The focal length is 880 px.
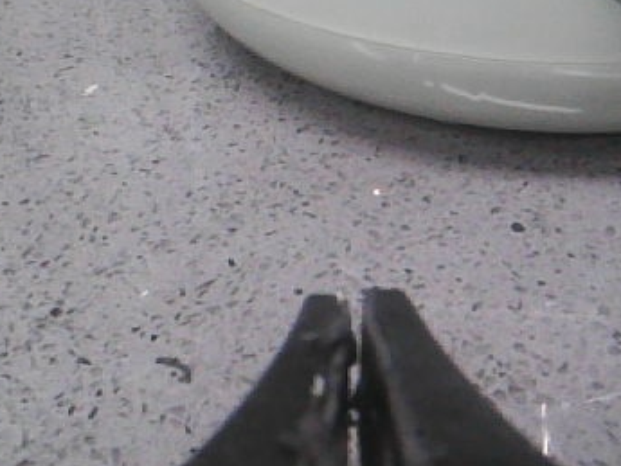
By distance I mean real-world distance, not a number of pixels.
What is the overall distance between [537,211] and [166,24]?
0.522 feet

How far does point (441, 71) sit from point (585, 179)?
2.00 inches

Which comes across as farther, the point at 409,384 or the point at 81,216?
the point at 81,216

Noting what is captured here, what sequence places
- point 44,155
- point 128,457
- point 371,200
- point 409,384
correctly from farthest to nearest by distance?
point 44,155, point 371,200, point 128,457, point 409,384

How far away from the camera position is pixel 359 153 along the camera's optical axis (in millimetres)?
243

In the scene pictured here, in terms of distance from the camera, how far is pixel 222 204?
22.9cm

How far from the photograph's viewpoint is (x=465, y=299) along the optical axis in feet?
0.644

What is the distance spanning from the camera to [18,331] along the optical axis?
199 millimetres

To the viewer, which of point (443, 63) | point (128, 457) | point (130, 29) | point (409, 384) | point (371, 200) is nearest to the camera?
point (409, 384)

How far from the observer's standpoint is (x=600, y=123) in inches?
8.43

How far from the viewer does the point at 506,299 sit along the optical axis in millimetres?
195

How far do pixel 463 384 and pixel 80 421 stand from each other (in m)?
0.105

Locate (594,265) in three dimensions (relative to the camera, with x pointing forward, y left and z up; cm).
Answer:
(20.2, -6.5, -0.7)

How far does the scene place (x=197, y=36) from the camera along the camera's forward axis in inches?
11.95

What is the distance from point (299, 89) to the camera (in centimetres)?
27.1

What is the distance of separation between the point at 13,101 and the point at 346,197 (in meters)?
0.116

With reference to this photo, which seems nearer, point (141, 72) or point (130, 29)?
point (141, 72)

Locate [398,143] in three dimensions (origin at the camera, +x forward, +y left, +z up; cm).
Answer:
(24.5, -2.5, 2.5)

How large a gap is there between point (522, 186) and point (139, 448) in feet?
0.374

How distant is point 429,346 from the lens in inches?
4.15

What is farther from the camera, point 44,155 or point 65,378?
point 44,155

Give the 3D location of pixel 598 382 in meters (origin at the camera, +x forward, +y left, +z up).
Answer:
(0.176, -0.057, -0.029)

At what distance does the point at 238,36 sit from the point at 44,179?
6.7 centimetres
